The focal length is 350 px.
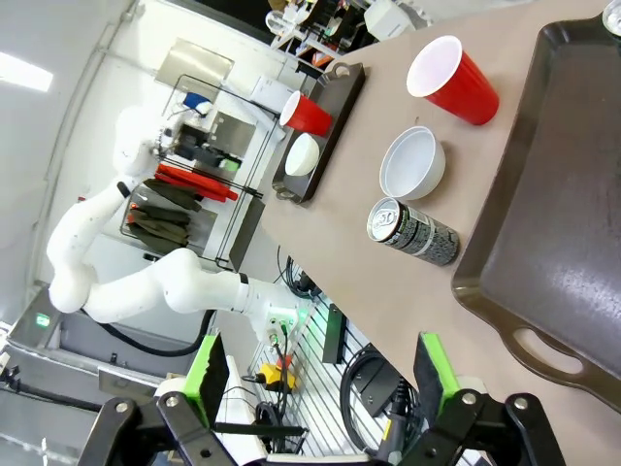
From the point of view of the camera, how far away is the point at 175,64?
12.385 feet

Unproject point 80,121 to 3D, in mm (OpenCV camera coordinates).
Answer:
(-2939, -1510, 3616)

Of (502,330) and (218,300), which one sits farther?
(218,300)

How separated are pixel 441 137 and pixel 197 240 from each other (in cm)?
424.1

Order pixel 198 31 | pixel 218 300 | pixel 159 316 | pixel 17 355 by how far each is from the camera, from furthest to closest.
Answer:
pixel 159 316, pixel 198 31, pixel 17 355, pixel 218 300

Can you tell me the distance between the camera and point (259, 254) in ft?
12.351

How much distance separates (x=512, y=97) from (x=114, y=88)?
4573mm

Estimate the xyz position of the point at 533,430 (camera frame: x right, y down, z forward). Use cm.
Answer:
(6.2, 5.3, 7.5)

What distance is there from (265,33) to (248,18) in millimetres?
291

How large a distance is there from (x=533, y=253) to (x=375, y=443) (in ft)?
1.605

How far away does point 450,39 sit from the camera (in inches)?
14.71

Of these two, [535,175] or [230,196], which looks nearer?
[535,175]

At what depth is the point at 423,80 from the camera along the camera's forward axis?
430 mm

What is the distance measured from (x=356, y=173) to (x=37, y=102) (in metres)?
3.680

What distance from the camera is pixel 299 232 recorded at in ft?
2.781

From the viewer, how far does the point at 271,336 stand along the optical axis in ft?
3.228

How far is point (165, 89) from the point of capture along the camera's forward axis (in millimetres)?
3853

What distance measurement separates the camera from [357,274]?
23.36 inches

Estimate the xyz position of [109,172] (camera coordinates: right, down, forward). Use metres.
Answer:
(-2.597, -0.879, 3.951)

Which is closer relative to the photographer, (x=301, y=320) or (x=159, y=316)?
(x=301, y=320)

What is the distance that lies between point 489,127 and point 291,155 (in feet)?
1.858

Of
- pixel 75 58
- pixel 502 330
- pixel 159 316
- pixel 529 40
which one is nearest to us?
pixel 502 330

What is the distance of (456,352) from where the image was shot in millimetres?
372
